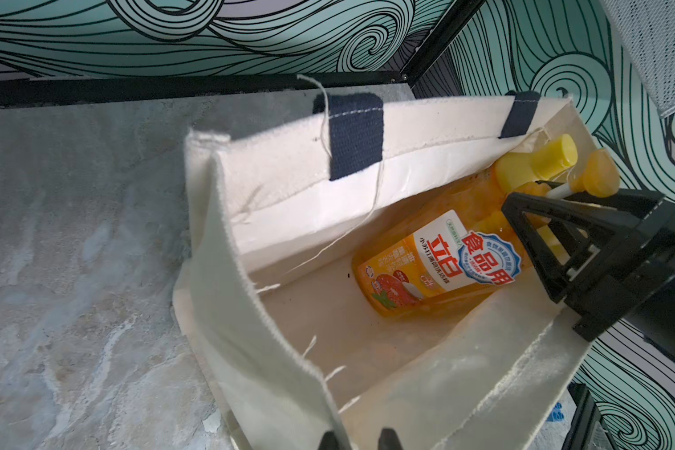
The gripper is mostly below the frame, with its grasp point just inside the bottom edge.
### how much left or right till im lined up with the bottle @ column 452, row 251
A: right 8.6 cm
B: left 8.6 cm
A

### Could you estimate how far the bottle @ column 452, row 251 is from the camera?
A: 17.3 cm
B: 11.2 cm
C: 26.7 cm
C

